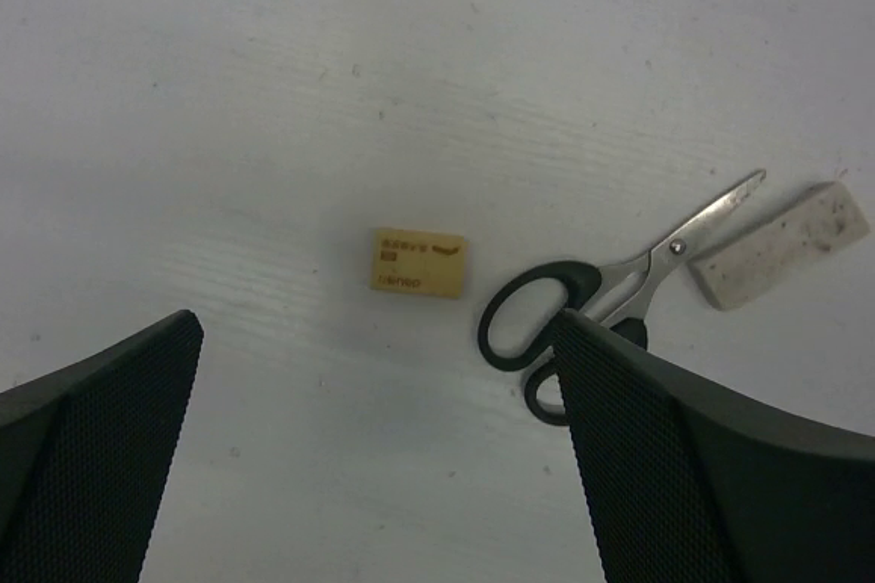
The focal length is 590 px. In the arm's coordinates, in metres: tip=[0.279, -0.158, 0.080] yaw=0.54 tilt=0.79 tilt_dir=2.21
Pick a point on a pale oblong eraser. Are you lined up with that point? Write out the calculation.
Pale oblong eraser: pixel (822, 222)
Spot straight below the gripper: (396, 312)
Offset right in the picture ~ 0.145 m
Offset up in the picture ~ 0.034 m
Picture right, in the arm's axes = (cos(yaw), sin(yaw)) = (cos(0.54), sin(0.54)) = (0.858, 0.514)
Picture up, in the arm's axes = (-sin(yaw), cos(yaw)) = (-0.514, 0.858)
Move = offset right * picture right + offset up * picture up = 0.145 * (0.858, 0.514) + 0.034 * (-0.514, 0.858) = (0.107, 0.104) m
Goal = tip + move = (0.279, -0.158) + (0.107, 0.104) = (0.386, -0.054) m
Length of the move = sqrt(0.107**2 + 0.104**2) = 0.149 m
Lined up (within 0.02 m)? 0.149 >= 0.02, so no
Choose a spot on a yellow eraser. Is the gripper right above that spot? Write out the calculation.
Yellow eraser: pixel (416, 262)
Spot straight below the gripper: (396, 312)
Offset right in the picture ~ 0.008 m
Offset up in the picture ~ 0.020 m
Picture right, in the arm's axes = (cos(yaw), sin(yaw)) = (cos(0.54), sin(0.54)) = (0.858, 0.514)
Picture up, in the arm's axes = (-sin(yaw), cos(yaw)) = (-0.514, 0.858)
Move = offset right * picture right + offset up * picture up = 0.008 * (0.858, 0.514) + 0.020 * (-0.514, 0.858) = (-0.003, 0.021) m
Goal = tip + move = (0.279, -0.158) + (-0.003, 0.021) = (0.276, -0.137) m
Length of the move = sqrt((-0.003)**2 + 0.021**2) = 0.021 m
Lined up (within 0.02 m)? 0.021 >= 0.02, so no
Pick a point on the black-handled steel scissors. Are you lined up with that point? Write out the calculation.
Black-handled steel scissors: pixel (588, 283)
Spot straight below the gripper: (396, 312)
Offset right in the picture ~ 0.070 m
Offset up in the picture ~ 0.012 m
Picture right, in the arm's axes = (cos(yaw), sin(yaw)) = (cos(0.54), sin(0.54)) = (0.858, 0.514)
Picture up, in the arm's axes = (-sin(yaw), cos(yaw)) = (-0.514, 0.858)
Move = offset right * picture right + offset up * picture up = 0.070 * (0.858, 0.514) + 0.012 * (-0.514, 0.858) = (0.054, 0.046) m
Goal = tip + move = (0.279, -0.158) + (0.054, 0.046) = (0.333, -0.112) m
Length of the move = sqrt(0.054**2 + 0.046**2) = 0.071 m
Lined up (within 0.02 m)? 0.071 >= 0.02, so no
